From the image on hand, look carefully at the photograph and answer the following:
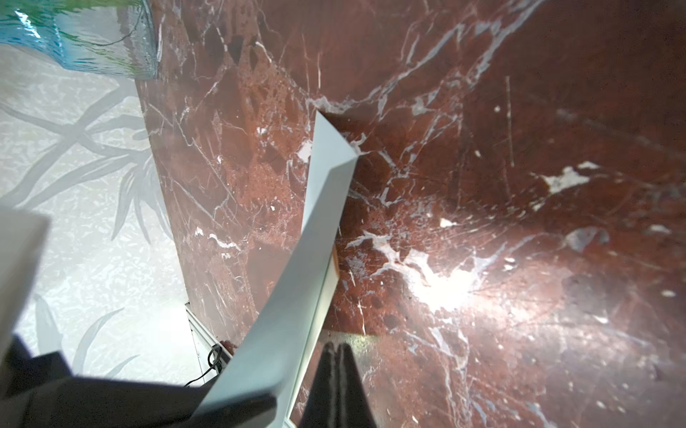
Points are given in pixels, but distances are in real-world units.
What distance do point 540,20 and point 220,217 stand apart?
0.368 meters

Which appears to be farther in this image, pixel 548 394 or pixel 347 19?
pixel 347 19

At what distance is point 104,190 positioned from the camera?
1.798 ft

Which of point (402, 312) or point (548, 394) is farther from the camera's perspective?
point (402, 312)

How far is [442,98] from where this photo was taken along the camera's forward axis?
12.0 centimetres

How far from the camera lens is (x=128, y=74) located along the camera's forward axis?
40.2 cm

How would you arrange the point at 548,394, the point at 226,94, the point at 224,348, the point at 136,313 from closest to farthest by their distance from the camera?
1. the point at 548,394
2. the point at 226,94
3. the point at 224,348
4. the point at 136,313

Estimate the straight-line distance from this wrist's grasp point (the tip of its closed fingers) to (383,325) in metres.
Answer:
0.096

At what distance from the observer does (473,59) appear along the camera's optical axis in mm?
108

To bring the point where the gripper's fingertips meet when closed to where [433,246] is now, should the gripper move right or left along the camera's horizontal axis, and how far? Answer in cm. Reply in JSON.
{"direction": "right", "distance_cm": 5.7}

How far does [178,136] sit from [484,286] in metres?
0.470

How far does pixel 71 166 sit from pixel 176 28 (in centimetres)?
42.0

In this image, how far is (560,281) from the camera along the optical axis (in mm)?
104

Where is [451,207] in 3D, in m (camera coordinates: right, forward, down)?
(0.062, 0.129, -0.004)

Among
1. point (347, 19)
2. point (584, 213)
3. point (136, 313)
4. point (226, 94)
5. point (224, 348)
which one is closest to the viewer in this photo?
point (584, 213)

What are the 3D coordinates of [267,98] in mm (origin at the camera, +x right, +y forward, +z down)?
(-60, 216, -98)

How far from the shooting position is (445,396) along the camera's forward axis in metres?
0.156

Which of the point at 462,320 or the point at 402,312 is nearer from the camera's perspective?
the point at 462,320

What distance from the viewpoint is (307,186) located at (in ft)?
0.665

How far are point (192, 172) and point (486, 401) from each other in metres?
0.447

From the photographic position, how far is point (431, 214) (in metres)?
0.137

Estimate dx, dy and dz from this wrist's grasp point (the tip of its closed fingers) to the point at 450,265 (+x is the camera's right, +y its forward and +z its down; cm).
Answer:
(6.4, 4.0, -2.4)

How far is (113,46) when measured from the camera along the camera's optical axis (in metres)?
0.363

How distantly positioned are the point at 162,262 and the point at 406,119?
0.722 metres

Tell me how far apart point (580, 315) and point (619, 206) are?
0.045 m

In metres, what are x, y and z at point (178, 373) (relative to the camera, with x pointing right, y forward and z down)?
(-0.442, 0.679, 0.417)

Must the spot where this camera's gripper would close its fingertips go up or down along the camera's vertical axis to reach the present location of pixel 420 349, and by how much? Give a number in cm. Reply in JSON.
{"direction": "down", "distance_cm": 3.3}
